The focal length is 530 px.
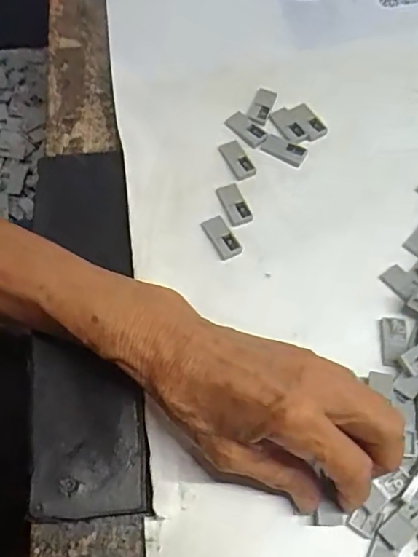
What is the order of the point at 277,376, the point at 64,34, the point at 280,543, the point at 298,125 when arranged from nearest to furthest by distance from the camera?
the point at 277,376, the point at 280,543, the point at 298,125, the point at 64,34

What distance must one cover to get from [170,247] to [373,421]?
0.515 feet

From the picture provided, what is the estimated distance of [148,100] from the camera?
1.241 feet

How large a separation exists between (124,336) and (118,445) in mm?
62

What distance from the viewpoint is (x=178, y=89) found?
0.38 m

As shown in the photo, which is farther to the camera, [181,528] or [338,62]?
[338,62]

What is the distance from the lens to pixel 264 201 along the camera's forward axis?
34.8 cm

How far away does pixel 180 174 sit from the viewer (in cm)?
34.9

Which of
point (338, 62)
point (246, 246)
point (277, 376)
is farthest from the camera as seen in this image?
point (338, 62)

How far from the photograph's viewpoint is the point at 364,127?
402 mm

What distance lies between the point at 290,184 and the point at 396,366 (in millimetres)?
135

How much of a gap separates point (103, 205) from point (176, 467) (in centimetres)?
15.9

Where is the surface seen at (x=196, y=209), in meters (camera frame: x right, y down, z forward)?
(-0.008, -0.042, 0.338)

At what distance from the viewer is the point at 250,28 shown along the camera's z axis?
51.2 cm

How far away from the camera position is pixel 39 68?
0.64 meters

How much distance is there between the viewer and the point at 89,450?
0.847 ft

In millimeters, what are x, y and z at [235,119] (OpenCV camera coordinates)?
(17, -105, 373)

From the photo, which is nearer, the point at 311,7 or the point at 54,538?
the point at 54,538

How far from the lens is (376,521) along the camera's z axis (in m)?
0.25

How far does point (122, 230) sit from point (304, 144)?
5.37 inches

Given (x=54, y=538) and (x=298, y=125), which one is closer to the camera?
(x=54, y=538)

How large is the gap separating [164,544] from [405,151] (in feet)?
0.96

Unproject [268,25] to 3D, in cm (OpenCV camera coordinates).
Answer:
(5.1, -21.6, 48.9)
